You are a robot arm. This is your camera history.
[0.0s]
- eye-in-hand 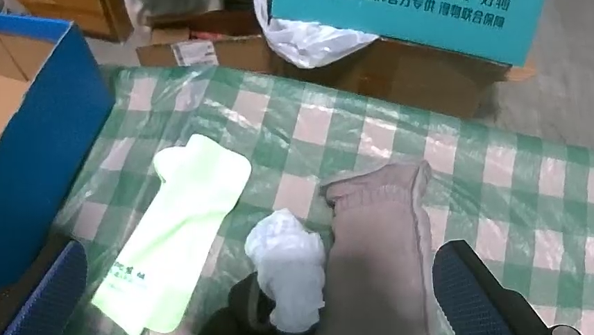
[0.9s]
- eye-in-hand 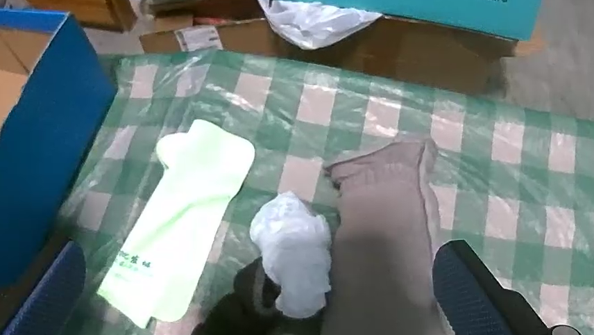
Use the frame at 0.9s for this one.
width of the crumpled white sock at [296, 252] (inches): 1.9
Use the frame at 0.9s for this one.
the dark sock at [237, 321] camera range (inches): 10.4
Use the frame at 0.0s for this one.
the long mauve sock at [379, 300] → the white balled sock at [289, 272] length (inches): 2.5
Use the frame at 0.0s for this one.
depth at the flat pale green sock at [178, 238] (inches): 12.7
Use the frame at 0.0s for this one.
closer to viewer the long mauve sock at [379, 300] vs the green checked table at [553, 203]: long mauve sock
